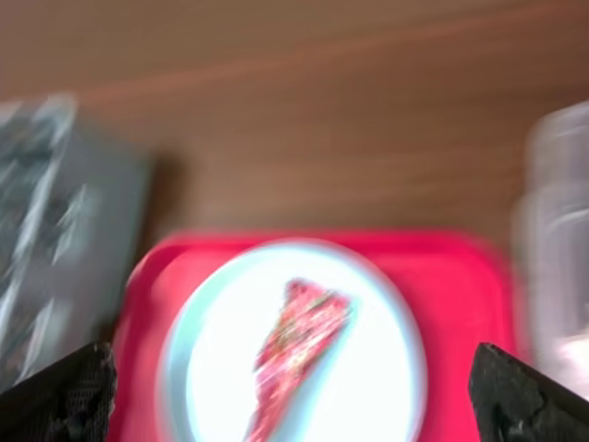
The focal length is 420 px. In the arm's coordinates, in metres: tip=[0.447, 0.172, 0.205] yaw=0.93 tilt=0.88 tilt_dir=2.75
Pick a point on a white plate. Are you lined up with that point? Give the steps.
White plate: at (361, 397)
Spot straight below the gripper: (384, 380)
Gap right in the picture ≈ -0.016 m
Gap up in the picture ≈ -0.010 m
Picture right, in the arm's axes = (cos(yaw), sin(yaw)) = (cos(0.93), sin(0.93)) = (0.598, 0.802)
Picture up, in the arm's axes = (-sin(yaw), cos(yaw)) = (-0.802, 0.598)
Move = gap right × picture right + gap up × picture up = -0.016 × (0.598, 0.802) + (-0.010) × (-0.802, 0.598) = (-0.002, -0.019) m
New position = tip + move = (0.447, 0.172) + (-0.002, -0.019) = (0.445, 0.153) m
Length of the move = √((-0.002)² + (-0.019)²) = 0.019 m
Lined up (within 0.02 m)? 0.019 < 0.02, so yes
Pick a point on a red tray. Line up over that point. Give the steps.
Red tray: at (452, 282)
Spot straight below the gripper: (384, 380)
Gap right in the picture ≈ 0.051 m
Gap up in the picture ≈ 0.063 m
Picture right, in the arm's axes = (cos(yaw), sin(yaw)) = (cos(0.93), sin(0.93)) = (0.598, 0.802)
Picture up, in the arm's axes = (-sin(yaw), cos(yaw)) = (-0.802, 0.598)
Move = gap right × picture right + gap up × picture up = 0.051 × (0.598, 0.802) + 0.063 × (-0.802, 0.598) = (-0.020, 0.079) m
New position = tip + move = (0.447, 0.172) + (-0.020, 0.079) = (0.427, 0.251) m
Length of the move = √((-0.020)² + 0.079²) = 0.081 m
Lined up already (within 0.02 m)? 0.081 ≥ 0.02, so no
